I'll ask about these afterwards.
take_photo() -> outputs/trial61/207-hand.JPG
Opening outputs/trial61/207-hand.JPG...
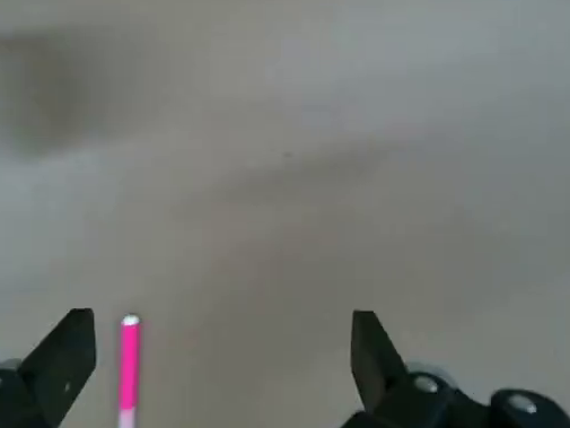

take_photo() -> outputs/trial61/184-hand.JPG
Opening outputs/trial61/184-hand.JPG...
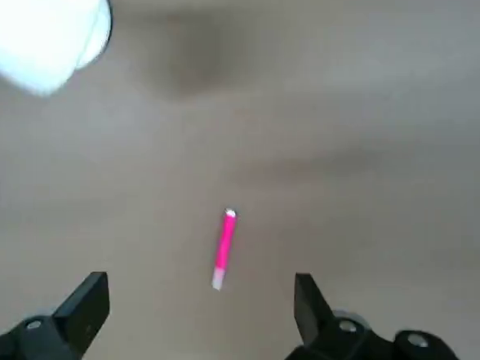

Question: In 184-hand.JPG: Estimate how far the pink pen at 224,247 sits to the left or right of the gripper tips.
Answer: 0.3 inches right

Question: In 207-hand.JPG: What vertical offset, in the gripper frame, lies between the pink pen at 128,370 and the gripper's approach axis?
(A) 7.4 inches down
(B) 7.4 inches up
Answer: (A)

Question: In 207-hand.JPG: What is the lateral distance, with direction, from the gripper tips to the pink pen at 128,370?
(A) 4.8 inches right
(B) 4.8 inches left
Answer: (B)

